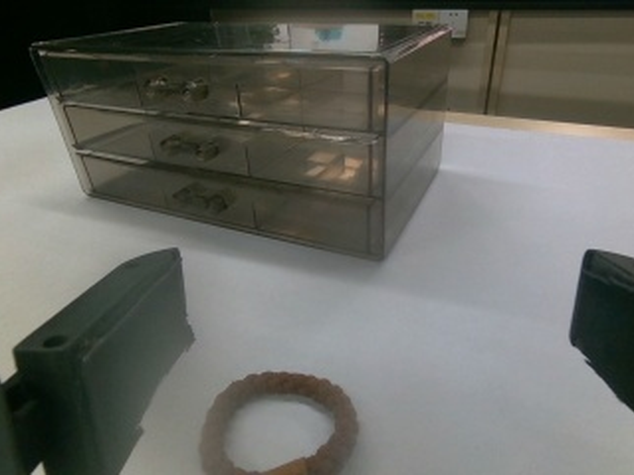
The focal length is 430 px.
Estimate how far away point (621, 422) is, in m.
0.147
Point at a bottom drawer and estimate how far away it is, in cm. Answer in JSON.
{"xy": [327, 220], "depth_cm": 23.1}
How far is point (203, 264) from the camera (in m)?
0.237
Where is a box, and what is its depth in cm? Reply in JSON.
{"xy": [256, 127], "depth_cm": 22.2}
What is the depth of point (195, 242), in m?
0.257
